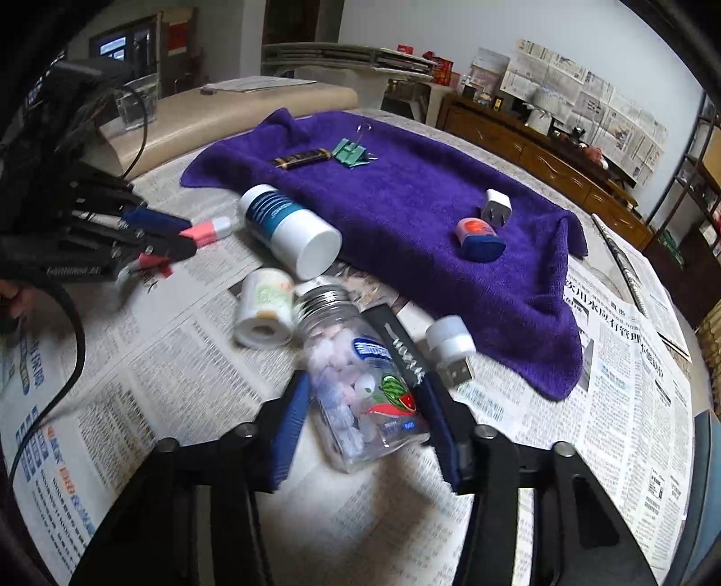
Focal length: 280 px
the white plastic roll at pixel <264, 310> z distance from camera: 12.0 centimeters
